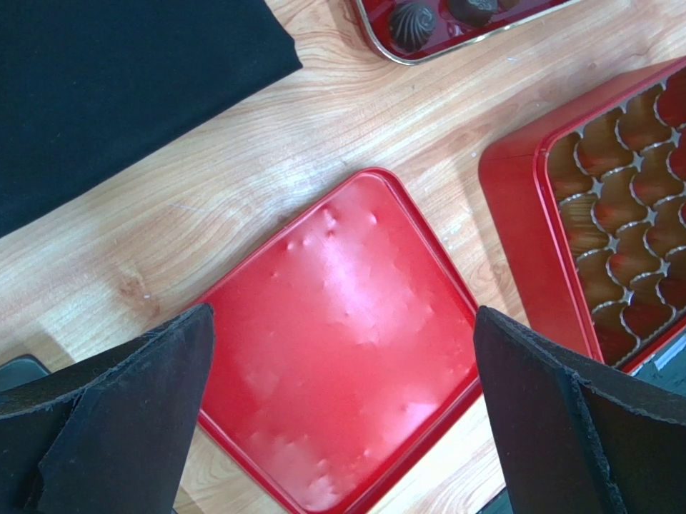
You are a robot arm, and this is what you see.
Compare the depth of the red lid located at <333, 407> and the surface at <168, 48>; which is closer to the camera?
The surface at <168, 48>
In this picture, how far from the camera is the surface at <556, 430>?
9.0cm
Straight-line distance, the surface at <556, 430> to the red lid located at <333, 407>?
23.0cm
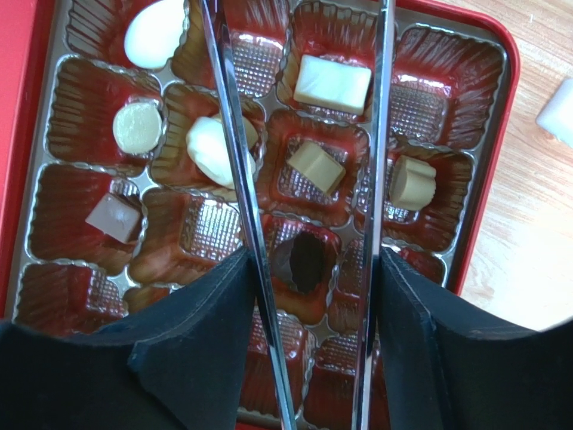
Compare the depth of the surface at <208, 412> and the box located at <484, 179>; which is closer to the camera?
The surface at <208, 412>
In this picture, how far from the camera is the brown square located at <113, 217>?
17.7cm
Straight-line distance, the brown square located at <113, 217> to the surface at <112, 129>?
4.4cm
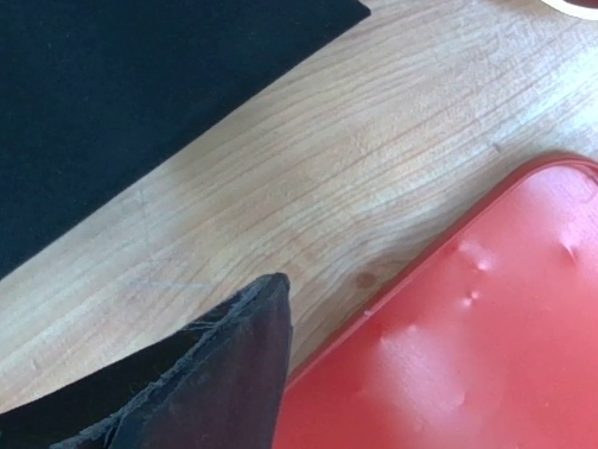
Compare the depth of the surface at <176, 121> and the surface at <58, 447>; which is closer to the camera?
The surface at <58, 447>
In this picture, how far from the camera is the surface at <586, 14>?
18.1cm
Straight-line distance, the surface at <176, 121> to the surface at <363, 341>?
8.2cm
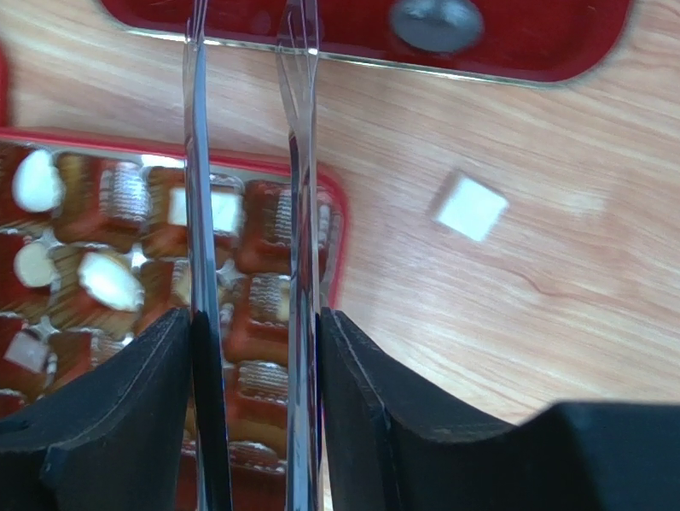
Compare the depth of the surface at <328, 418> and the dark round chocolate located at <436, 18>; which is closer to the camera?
The surface at <328, 418>
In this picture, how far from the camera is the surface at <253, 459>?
26.6cm
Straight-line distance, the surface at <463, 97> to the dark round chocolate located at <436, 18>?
4.2cm
